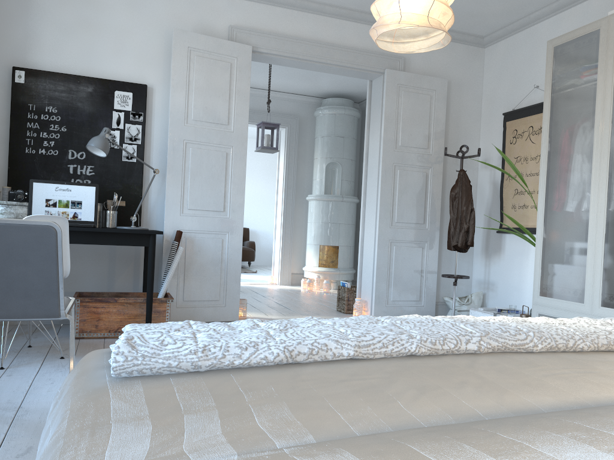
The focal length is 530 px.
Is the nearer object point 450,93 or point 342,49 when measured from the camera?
point 342,49

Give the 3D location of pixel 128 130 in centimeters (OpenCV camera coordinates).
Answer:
(-140, -86, 418)

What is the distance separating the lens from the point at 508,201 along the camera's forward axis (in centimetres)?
490

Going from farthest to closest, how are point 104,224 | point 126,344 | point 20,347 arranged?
point 104,224 > point 20,347 > point 126,344

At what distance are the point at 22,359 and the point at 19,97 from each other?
6.62 ft

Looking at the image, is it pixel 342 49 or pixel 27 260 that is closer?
pixel 27 260

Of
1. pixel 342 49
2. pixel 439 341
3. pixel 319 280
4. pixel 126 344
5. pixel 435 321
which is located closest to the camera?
pixel 126 344

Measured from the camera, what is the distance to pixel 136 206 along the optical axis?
13.8 ft

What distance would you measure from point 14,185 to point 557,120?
18.3 feet

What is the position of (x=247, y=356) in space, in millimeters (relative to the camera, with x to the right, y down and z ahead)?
(-105, 208, 946)

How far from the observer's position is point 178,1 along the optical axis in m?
4.33

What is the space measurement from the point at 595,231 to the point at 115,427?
318 centimetres

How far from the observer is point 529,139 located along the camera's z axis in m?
4.69

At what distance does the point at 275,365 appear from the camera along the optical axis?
3.18 ft

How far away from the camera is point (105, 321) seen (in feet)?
12.0

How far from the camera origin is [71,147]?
4.04 m

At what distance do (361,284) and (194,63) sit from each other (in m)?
2.56

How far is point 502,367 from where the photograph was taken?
3.34 feet

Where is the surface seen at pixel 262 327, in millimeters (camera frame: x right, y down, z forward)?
(-90, 179, 1088)

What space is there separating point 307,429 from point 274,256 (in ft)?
24.4

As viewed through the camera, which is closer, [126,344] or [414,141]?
[126,344]

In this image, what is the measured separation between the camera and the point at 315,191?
302 inches

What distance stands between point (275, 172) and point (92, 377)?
11.1 metres
